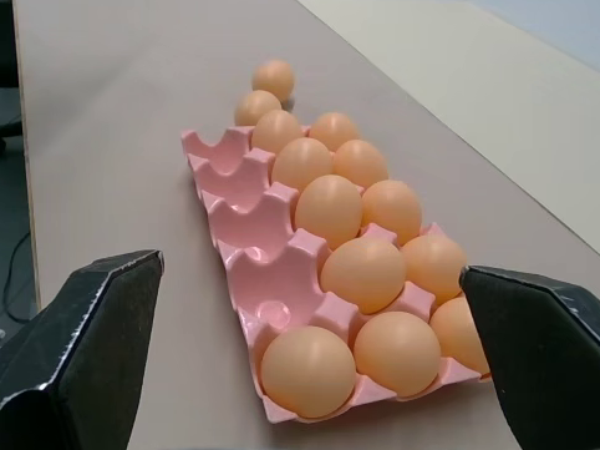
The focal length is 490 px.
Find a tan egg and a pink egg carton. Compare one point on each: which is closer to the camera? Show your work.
Tan egg: pixel (308, 373), depth ≈ 19.6 cm
Pink egg carton: pixel (271, 261), depth ≈ 26.0 cm
Compare the depths: 19.6 < 26.0
Closer: tan egg
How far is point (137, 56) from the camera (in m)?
0.500
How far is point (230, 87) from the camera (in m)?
0.476
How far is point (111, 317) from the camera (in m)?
0.071
